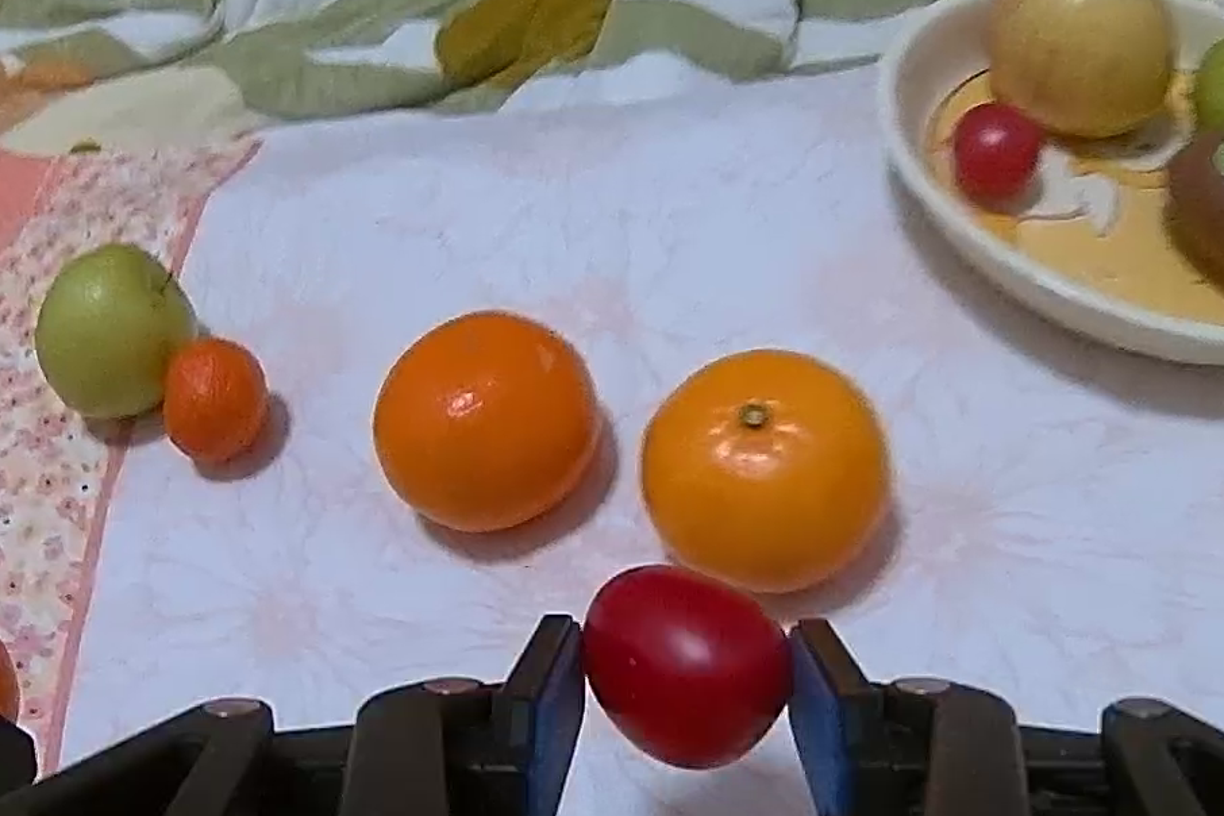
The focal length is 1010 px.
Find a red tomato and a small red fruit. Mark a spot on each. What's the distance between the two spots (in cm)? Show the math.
Red tomato: at (682, 659), depth ≈ 12.9 cm
Small red fruit: at (990, 147), depth ≈ 30.6 cm
Gap in the image plane ≈ 15.2 cm
Depth gap = 30.6 − 12.9 = 17.7 cm
Total distance = √(gap in the image plane² + depth gap²) = √(15.2² + 17.7²) = 23.3 cm
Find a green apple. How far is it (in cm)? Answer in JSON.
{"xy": [112, 318], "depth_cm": 27.2}
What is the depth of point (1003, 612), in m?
0.236
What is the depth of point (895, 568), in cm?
24.7
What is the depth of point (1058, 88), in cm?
31.5
